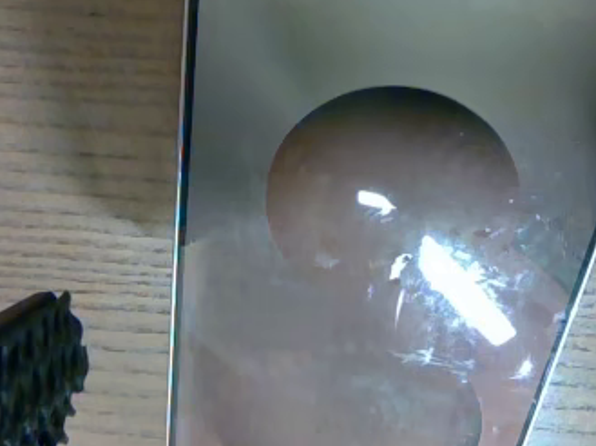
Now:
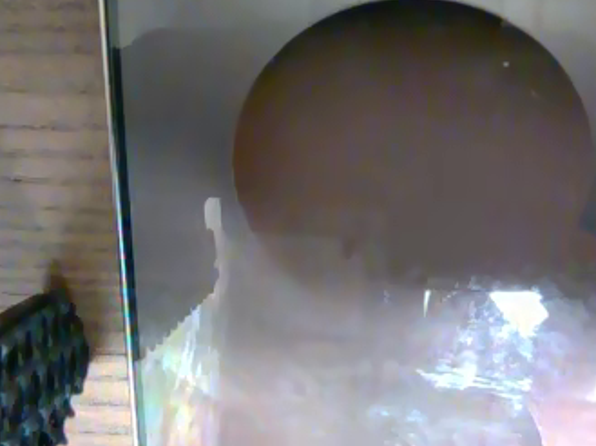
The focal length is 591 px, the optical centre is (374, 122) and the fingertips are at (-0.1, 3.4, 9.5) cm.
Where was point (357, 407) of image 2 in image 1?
[341, 379]
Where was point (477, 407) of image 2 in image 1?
[433, 380]
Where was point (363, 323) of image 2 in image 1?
[351, 313]
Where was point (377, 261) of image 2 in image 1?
[363, 267]
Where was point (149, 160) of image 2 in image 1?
[204, 191]
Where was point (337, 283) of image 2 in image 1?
[332, 283]
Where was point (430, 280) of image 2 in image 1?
[402, 282]
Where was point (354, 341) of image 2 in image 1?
[342, 327]
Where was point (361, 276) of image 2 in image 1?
[351, 277]
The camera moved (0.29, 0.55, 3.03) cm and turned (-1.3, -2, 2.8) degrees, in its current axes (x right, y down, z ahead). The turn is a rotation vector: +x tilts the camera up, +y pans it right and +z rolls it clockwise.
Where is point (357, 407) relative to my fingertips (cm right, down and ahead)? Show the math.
Same point in image 1: (341, 379)
Lens distortion: small
With the camera's turn undone = (341, 379) rotated by (1.3, 2, -2.8) degrees = (374, 364)
Shift in y = 364 − 407 = -43 px
Pixels from centre = 364 − 122 = 242 px
Depth = (focal length × move down − pixels from centre × move ahead) ÷ shift = (591 × 0.55 − 242 × 3.03) ÷ (-43) = (325.05 − 733.26) ÷ (-43) = -408.21 ÷ (-43) = 9.5 cm
Right of the camera = (x − centre x) × depth ÷ focal length = (357 − 374) × 9.5 ÷ 591 = -0.3 cm
Down from the camera = (y − centre y) × depth ÷ focal length = (407 − 122) × 9.5 ÷ 591 = 4.6 cm
From the fingertips = (right, down, depth) − fingertips = (-0.3, 4.6, 9.5) − (-0.1, 3.4, 9.5) = (-0.2, 1.2, 0.0) cm
Between the fingers? maybe
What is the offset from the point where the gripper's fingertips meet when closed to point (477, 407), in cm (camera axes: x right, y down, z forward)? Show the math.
Same point in image 1: (433, 380)
Lens distortion: small
With the camera's turn undone = (433, 380) rotated by (1.3, 2, -2.8) degrees = (465, 362)
Shift in y = 362 − 407 = -45 px
Pixels from centre = 362 − 122 = 240 px
Depth = (focal length × move down − pixels from centre × move ahead) ÷ shift = (591 × 0.55 − 240 × 3.03) ÷ (-45) = (325.05 − 727.2) ÷ (-45) = -402.15 ÷ (-45) = 8.9 cm
Right of the camera = (x − centre x) × depth ÷ focal length = (477 − 374) × 8.9 ÷ 591 = 1.6 cm
Down from the camera = (y − centre y) × depth ÷ focal length = (407 − 122) × 8.9 ÷ 591 = 4.3 cm
From the fingertips = (right, down, depth) − fingertips = (1.6, 4.3, 8.9) − (-0.1, 3.4, 9.5) = (1.7, 0.9, -0.6) cm
Between the fingers? yes
